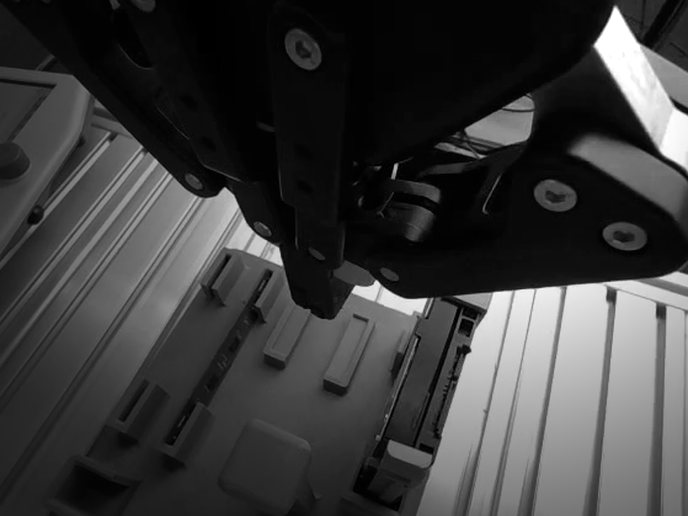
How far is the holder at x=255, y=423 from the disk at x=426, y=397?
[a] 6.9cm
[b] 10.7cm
a
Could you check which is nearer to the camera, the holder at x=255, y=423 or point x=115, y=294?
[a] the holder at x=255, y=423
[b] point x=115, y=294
a
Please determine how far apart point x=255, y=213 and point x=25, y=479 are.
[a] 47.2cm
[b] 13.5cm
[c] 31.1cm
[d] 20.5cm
c
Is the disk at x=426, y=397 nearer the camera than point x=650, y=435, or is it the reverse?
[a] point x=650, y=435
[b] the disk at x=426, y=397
b
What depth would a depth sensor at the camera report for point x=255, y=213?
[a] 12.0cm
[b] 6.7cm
a
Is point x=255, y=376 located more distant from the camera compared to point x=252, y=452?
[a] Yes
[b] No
a
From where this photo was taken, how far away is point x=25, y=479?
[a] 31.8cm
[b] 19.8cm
a
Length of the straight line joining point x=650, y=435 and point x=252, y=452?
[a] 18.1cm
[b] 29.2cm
b
